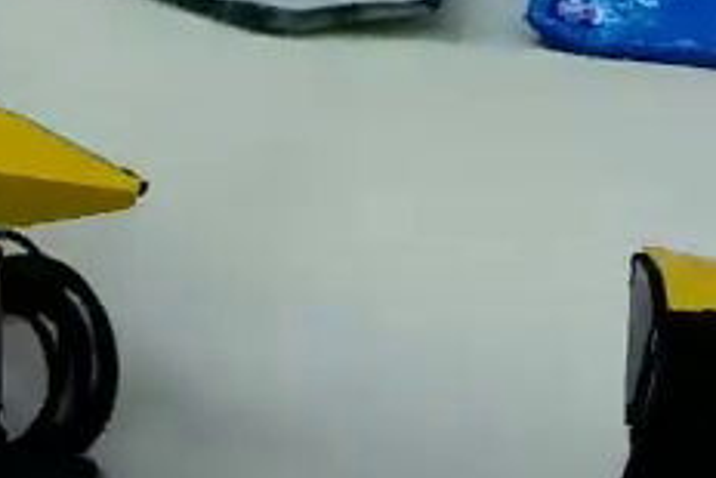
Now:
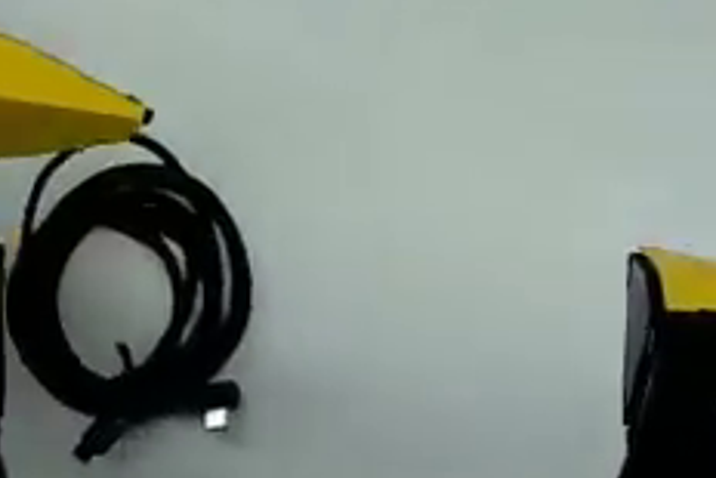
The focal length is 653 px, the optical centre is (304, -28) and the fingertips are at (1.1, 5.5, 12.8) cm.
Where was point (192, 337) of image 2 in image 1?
[69, 408]
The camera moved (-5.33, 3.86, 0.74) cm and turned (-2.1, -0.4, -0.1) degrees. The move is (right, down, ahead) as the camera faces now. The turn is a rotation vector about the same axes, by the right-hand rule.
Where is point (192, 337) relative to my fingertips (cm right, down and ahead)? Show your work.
Same point in image 1: (69, 408)
Lens distortion: too large to triangulate
Depth by eye: about 19.6 cm
Right of the camera: about -3.8 cm
Down from the camera: about 12.5 cm
From the fingertips = (right, down, depth) - fingertips = (-3.8, 12.5, 19.6) - (1.1, 5.5, 12.8) = (-4.9, 7.0, 6.8) cm
Would the fingertips close on that exact spot? no
